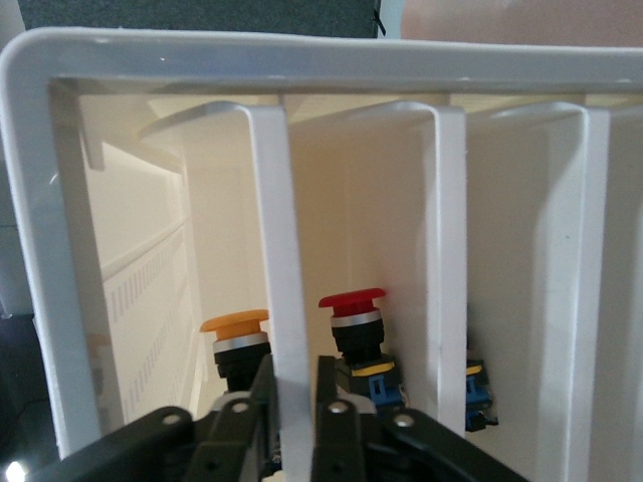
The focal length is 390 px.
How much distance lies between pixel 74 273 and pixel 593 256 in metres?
0.196

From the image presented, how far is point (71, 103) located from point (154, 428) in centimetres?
9.7

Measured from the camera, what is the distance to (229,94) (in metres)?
0.124

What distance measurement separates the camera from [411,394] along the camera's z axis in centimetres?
19.7

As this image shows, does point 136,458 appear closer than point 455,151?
Yes

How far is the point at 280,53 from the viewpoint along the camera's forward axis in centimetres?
11.5

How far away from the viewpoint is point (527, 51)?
136 millimetres

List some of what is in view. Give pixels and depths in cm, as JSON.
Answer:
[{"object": "drawer", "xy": [284, 302], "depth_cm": 12.4}]

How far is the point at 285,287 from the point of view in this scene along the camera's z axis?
0.123m

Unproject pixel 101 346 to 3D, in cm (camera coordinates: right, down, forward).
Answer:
(-7.2, 3.3, 12.5)

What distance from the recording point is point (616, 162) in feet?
0.672

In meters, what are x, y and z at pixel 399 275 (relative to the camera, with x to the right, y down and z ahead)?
(0.037, 0.015, 0.193)

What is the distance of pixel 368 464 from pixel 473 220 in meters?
0.186

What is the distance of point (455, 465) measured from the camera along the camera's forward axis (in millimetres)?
92

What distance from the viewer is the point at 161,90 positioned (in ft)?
0.385

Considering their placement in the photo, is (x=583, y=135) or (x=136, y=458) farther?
(x=583, y=135)

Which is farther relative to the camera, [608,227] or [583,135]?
[608,227]

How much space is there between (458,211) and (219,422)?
4.26 inches
